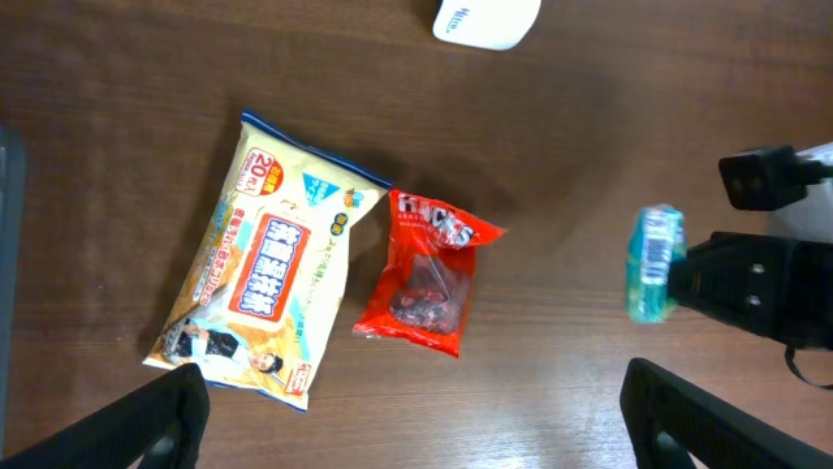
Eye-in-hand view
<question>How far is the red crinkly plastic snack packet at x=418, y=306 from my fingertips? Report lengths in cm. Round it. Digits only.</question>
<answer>27</answer>
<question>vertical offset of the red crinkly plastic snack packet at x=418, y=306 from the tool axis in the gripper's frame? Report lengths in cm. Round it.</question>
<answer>14 down</answer>
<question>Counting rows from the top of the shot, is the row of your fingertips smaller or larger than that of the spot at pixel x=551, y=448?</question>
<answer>smaller</answer>
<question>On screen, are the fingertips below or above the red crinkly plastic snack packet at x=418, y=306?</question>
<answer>below</answer>
